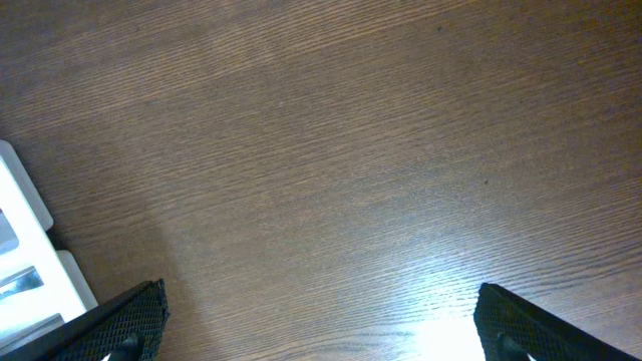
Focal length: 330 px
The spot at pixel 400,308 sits 0.297 metres from the camera.
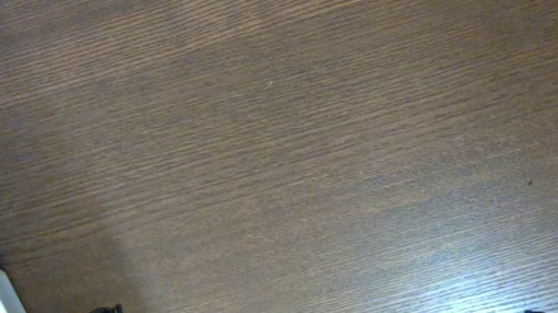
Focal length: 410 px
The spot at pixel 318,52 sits 0.281 metres from the camera.
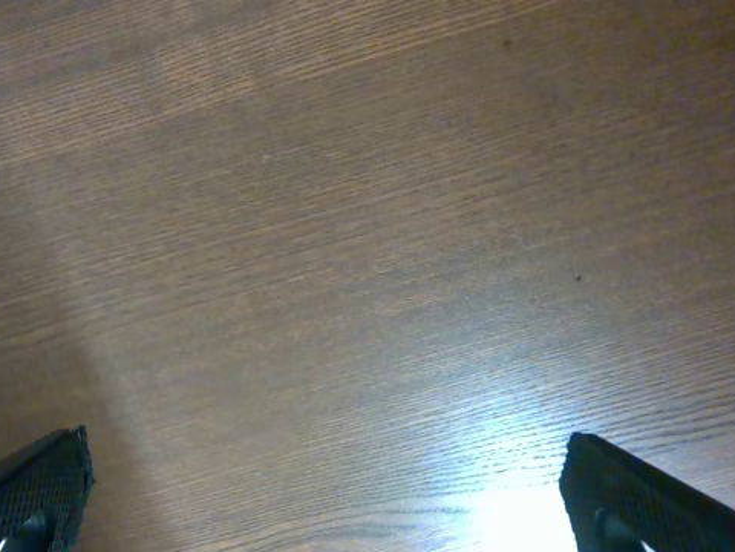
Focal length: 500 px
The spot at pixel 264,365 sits 0.287 metres from the camera.
